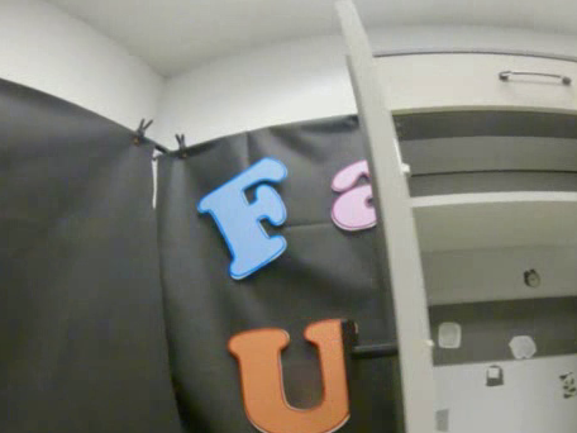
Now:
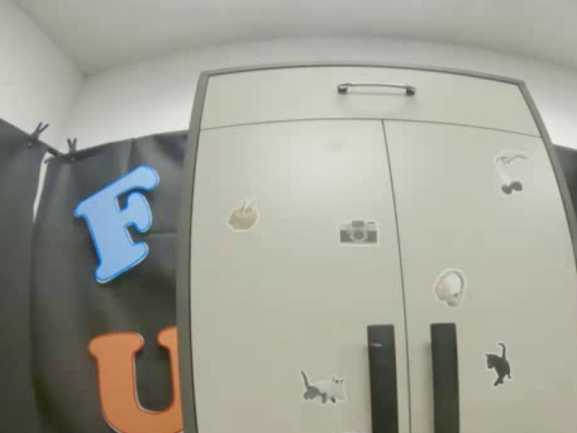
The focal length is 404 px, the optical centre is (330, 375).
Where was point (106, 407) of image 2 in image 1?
[251, 406]
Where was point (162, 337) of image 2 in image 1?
[309, 332]
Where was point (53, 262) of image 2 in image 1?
[182, 260]
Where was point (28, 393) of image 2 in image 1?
[166, 396]
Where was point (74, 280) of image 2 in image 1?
[207, 277]
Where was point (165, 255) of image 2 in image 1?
[304, 247]
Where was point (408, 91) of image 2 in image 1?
[564, 81]
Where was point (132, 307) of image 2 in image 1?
[274, 302]
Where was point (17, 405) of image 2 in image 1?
[154, 409]
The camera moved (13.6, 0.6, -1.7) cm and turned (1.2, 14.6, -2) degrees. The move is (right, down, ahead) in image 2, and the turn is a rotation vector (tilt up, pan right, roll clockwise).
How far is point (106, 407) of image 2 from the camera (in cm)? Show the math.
In image 1: (251, 406)
Lens distortion: too large to triangulate
Depth ≈ 94.6 cm
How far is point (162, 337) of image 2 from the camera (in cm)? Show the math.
In image 1: (309, 332)
Lens distortion: too large to triangulate
Depth ≈ 95.5 cm
